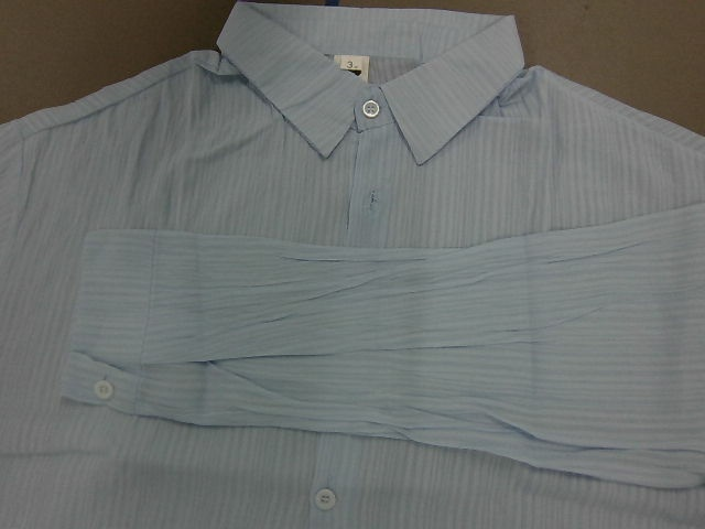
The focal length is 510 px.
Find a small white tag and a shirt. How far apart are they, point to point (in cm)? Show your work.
Small white tag: pixel (354, 63), depth ≈ 36.6 cm
Shirt: pixel (250, 140), depth ≈ 35.8 cm
Offset in the image plane ≈ 9.3 cm
Depth offset = 36.6 - 35.8 = 0.8 cm
Total distance = sqrt(offset in the image plane^2 + depth offset^2) = sqrt(9.3^2 + 0.8^2) = 9.3 cm
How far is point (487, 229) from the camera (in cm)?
33.9
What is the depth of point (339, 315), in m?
0.330
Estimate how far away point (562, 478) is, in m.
0.301
